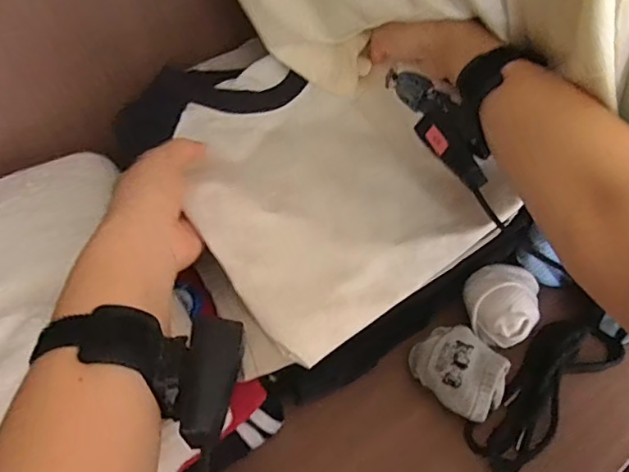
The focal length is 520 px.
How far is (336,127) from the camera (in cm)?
50.0

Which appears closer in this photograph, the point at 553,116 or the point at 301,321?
the point at 553,116

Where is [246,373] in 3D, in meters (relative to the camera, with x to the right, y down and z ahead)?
(-0.046, 0.097, 0.374)

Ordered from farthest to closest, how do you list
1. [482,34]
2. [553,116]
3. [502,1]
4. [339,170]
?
[339,170] → [482,34] → [502,1] → [553,116]

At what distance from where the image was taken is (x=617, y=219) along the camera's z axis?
26.0 cm

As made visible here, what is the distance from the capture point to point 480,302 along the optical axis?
0.428 meters

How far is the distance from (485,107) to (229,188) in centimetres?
20.6

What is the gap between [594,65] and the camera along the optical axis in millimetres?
276

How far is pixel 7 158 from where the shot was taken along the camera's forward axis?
55.0 centimetres

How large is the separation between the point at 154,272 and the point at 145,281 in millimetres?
10

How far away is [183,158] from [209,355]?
0.158 metres

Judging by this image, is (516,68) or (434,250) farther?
(434,250)

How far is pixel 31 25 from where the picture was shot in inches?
20.47

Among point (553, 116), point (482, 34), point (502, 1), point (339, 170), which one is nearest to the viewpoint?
point (553, 116)

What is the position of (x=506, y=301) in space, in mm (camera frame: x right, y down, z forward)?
(161, 55, 414)

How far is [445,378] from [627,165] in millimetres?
203

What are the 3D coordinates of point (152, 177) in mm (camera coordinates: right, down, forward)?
(-103, -38, 359)

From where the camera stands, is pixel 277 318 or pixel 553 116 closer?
pixel 553 116

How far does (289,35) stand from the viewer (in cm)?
47.3

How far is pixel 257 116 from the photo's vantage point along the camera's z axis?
1.639ft

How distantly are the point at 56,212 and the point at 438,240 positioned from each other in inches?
12.55

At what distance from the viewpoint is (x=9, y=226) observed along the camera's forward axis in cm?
45.7

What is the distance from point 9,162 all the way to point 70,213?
13.5cm
